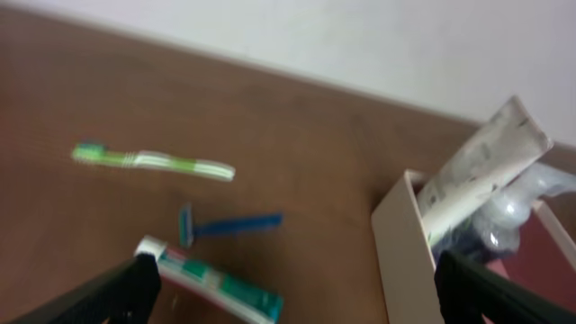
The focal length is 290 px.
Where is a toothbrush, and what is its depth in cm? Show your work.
Location: (88, 153)
Edges: (73, 151), (234, 172)
Size in the image = √((234 − 73)² + (172 − 151)²) = 162 px
Actual size ≈ 19.2 cm
Distance from the camera = focal length × actual size / size in the image = 290 × 19.2 / 162 = 34.4 cm
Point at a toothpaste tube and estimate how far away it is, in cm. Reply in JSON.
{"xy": [253, 304], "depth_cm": 27.6}
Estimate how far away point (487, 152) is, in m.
0.245
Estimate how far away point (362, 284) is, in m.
0.323
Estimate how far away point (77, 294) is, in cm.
6.4
